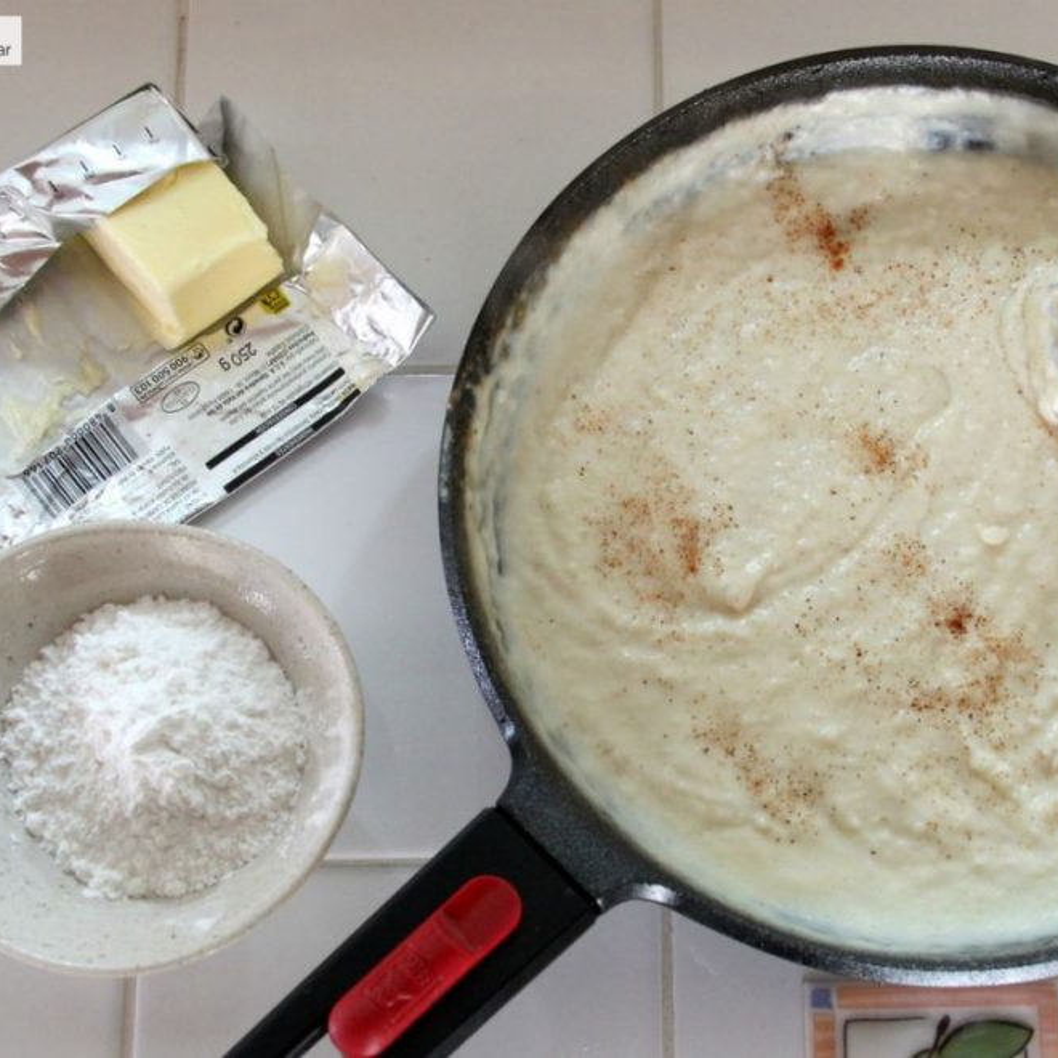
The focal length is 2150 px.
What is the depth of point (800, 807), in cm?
62.0
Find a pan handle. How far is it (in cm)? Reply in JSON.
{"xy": [438, 953], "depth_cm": 54.7}
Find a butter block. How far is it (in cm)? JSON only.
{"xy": [188, 250], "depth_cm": 63.3}
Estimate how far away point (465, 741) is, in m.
0.651
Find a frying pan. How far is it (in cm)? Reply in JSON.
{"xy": [593, 861], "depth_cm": 56.1}
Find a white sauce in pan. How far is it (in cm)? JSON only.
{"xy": [874, 545], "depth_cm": 63.2}
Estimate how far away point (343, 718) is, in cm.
59.4
